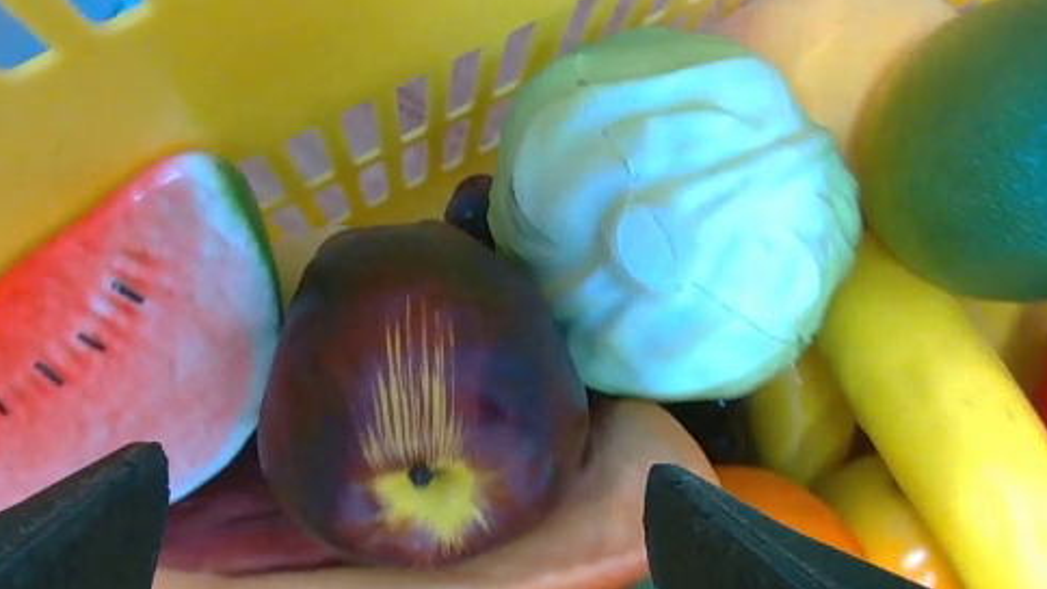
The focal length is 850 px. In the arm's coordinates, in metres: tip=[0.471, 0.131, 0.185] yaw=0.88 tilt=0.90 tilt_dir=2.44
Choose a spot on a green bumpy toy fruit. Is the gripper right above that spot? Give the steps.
Green bumpy toy fruit: at (972, 131)
Spot straight below the gripper: (402, 468)
Gap right in the picture ~ 0.129 m
Gap up in the picture ~ 0.078 m
Picture right, in the arm's axes = (cos(yaw), sin(yaw)) = (cos(0.88), sin(0.88)) = (0.637, 0.771)
Picture up, in the arm's axes = (-sin(yaw), cos(yaw)) = (-0.771, 0.637)
Move = gap right * picture right + gap up * picture up = 0.129 * (0.637, 0.771) + 0.078 * (-0.771, 0.637) = (0.022, 0.149) m
Target = tip + move = (0.471, 0.131) + (0.022, 0.149) = (0.493, 0.280) m
Length of the move = sqrt(0.022**2 + 0.149**2) = 0.151 m
Lined up (within 0.02 m)? 0.151 >= 0.02, so no
